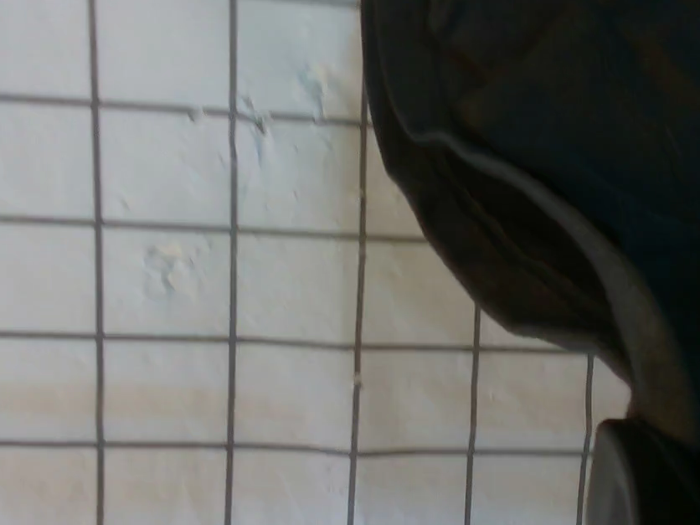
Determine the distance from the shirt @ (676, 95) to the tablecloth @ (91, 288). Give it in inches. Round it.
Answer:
roughly 9 inches
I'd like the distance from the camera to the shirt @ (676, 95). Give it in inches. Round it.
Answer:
roughly 11 inches
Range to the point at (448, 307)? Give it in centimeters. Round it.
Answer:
roughly 29 centimeters
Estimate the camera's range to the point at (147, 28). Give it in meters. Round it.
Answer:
roughly 0.27 meters
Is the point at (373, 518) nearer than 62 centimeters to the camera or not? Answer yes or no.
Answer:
yes
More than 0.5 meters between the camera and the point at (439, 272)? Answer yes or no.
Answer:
no
